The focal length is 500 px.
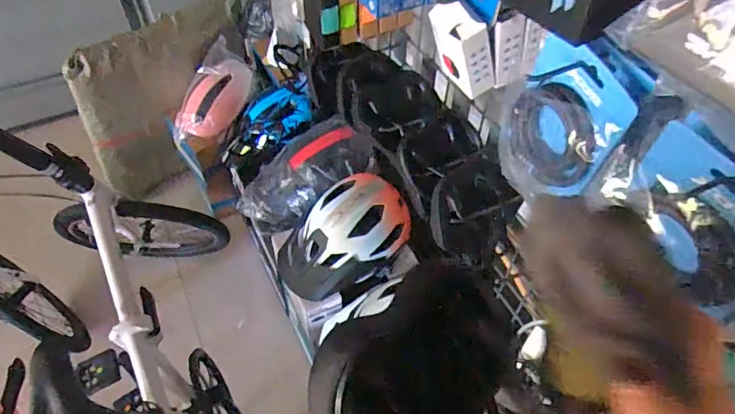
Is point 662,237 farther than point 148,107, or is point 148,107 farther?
point 148,107

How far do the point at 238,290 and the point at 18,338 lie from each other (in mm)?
715

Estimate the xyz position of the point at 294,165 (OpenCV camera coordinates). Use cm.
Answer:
(-17.9, -10.0, 118.8)

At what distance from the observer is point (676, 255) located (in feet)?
1.45

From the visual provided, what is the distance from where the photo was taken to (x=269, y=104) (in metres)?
1.28

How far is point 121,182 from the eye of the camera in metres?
1.56

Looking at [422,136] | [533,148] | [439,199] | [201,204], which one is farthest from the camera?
[201,204]

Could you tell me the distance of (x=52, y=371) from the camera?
0.59 m

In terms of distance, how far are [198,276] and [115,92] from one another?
607mm

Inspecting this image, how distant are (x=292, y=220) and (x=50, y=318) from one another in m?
0.73

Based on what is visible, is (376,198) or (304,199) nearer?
(376,198)

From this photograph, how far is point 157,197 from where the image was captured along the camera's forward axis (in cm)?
165.2

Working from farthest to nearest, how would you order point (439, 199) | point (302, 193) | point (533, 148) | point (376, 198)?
point (302, 193) > point (376, 198) > point (439, 199) > point (533, 148)

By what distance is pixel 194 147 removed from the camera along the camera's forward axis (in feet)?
4.69

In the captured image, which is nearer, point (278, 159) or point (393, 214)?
point (393, 214)

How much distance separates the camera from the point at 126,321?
92.0 centimetres

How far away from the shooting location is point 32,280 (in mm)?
1242

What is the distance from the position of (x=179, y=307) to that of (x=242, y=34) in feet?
2.83

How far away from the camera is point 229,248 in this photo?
1.62 metres

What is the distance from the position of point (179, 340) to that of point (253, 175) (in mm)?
624

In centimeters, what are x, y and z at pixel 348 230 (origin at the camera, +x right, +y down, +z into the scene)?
(-4.3, 4.9, 103.1)

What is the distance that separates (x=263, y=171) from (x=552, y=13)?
0.99 meters

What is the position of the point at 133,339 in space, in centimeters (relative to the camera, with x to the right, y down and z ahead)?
(-44.4, 25.0, 90.2)
